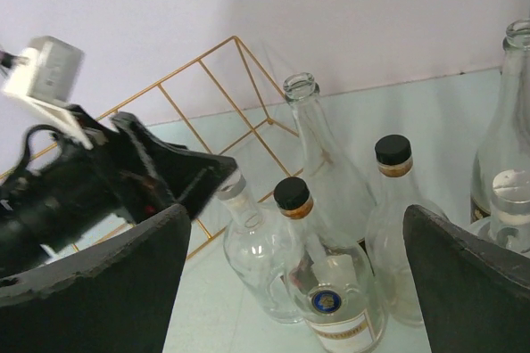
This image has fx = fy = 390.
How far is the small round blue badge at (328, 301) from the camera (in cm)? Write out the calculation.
Actual span ≈ 2.7 cm
Edges: (311, 301), (341, 301)
Span in the image = 341 - 311 = 30 px
Depth = focal length × actual span / span in the image = 390 × 2.7 / 30 = 35.1 cm
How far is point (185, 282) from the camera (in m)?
0.602
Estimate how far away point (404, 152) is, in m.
0.308
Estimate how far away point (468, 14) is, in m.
0.722
